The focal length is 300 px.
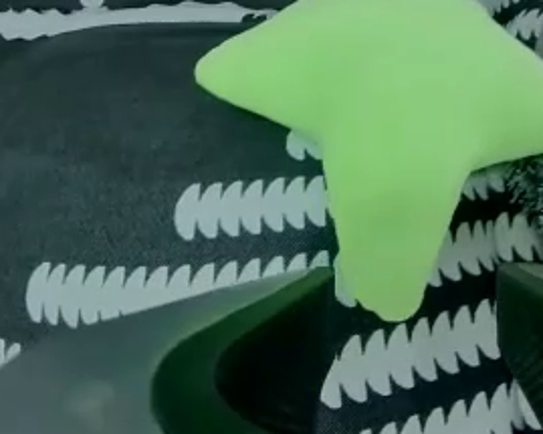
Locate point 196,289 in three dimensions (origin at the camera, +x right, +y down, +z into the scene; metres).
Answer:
(-0.053, 0.051, 0.237)

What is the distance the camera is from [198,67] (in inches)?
10.13

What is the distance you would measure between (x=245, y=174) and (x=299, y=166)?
1.77 inches

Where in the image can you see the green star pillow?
[396,110]

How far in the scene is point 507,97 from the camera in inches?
5.61

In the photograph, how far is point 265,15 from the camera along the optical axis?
38.3cm

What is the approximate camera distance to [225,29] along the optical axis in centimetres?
37.0

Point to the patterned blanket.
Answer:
(23,128)

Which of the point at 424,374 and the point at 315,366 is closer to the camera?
the point at 315,366

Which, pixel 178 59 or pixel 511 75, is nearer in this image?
pixel 511 75

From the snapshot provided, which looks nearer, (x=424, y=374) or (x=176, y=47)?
(x=424, y=374)

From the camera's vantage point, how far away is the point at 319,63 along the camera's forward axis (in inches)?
7.82

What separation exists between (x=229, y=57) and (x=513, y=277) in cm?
24.0

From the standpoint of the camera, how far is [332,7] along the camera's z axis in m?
0.191

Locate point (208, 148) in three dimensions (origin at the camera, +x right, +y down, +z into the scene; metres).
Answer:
(-0.056, -0.057, 0.282)

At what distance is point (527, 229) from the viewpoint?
0.604 feet

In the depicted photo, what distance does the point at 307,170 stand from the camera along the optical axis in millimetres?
254

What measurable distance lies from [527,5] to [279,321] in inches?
14.79

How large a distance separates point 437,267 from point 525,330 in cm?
15.8
